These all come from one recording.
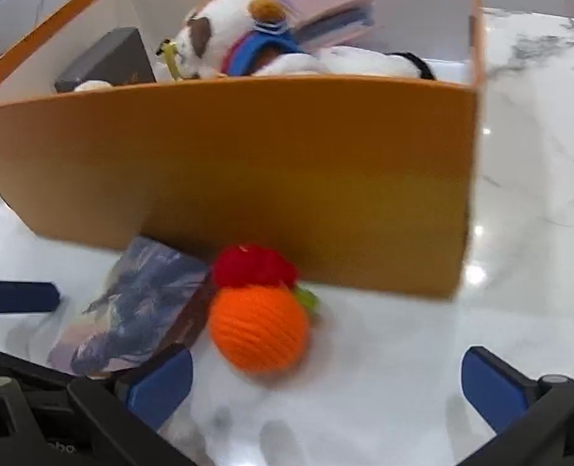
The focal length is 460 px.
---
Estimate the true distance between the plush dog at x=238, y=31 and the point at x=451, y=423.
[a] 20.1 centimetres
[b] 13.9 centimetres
a
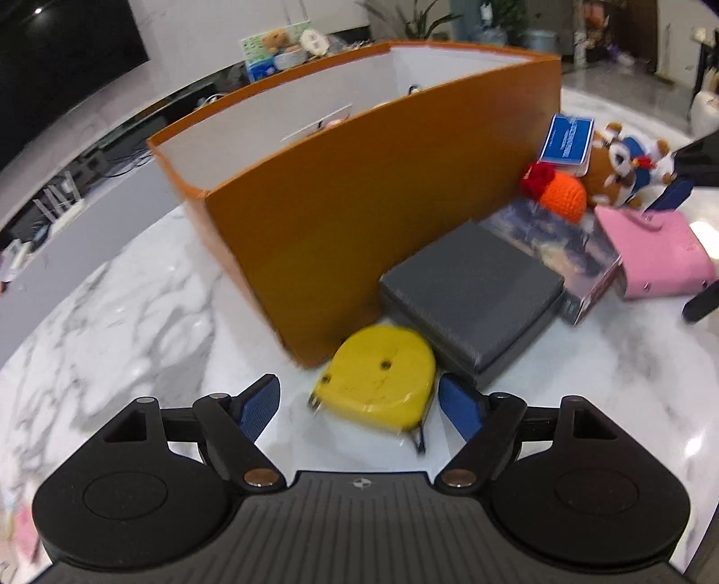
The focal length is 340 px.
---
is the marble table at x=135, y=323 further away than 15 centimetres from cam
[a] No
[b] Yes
b
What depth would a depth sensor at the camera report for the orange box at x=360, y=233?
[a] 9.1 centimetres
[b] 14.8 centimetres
b
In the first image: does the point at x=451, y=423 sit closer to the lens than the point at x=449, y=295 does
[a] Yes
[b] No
a
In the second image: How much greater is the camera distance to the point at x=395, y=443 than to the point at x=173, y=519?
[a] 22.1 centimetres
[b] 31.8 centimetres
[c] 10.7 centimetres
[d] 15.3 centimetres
c
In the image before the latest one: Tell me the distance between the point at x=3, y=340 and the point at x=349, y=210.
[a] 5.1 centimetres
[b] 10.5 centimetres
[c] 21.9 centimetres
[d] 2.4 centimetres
c
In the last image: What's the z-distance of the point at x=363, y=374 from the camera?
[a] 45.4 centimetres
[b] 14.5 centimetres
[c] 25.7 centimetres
b
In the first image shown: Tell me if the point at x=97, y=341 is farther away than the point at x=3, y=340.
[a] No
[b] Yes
a
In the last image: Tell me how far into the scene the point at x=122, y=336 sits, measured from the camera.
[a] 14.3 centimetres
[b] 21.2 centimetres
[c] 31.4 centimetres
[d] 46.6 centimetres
b
